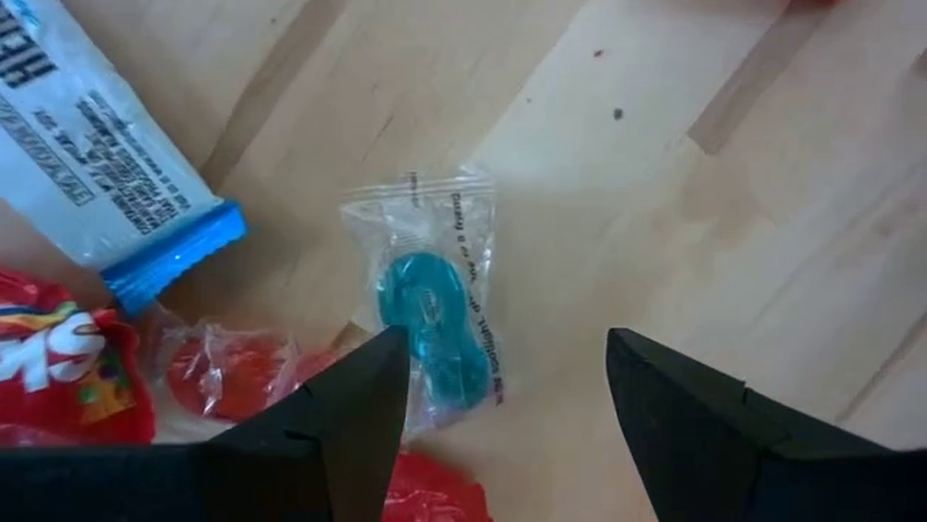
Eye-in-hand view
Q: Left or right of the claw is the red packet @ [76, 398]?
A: left
